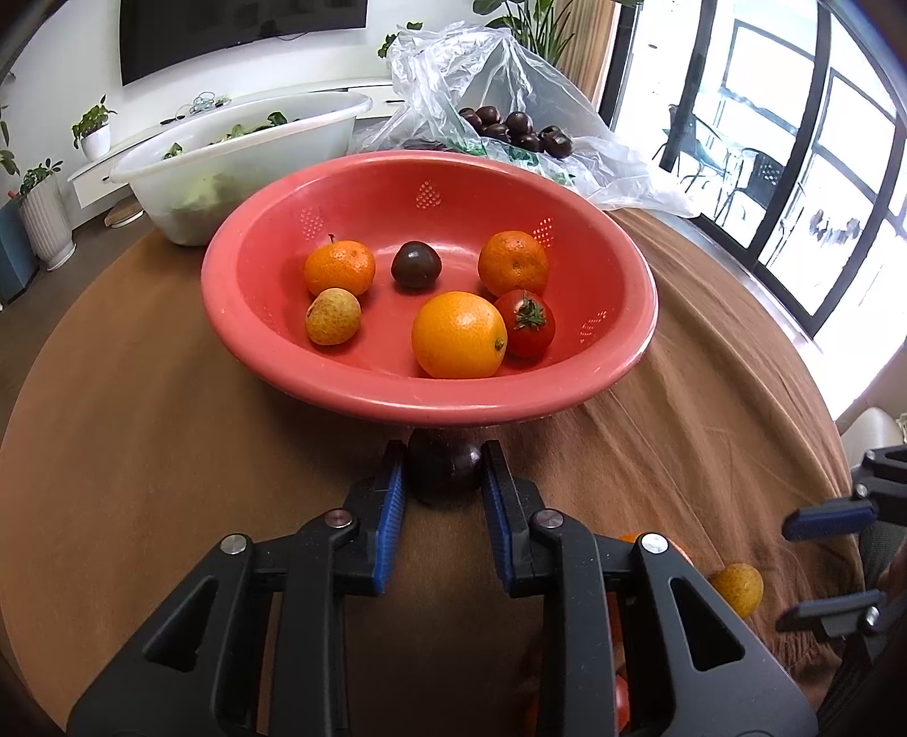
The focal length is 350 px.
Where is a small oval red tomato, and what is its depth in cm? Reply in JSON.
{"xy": [527, 316], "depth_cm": 14.4}
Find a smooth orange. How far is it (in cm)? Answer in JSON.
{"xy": [458, 329], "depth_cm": 12.8}
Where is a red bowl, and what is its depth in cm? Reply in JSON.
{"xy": [385, 200], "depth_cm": 20.0}
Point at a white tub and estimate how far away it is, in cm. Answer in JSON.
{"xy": [187, 193], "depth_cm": 15.9}
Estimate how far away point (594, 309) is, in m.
0.148
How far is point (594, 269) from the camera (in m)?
0.158
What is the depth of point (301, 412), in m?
0.136
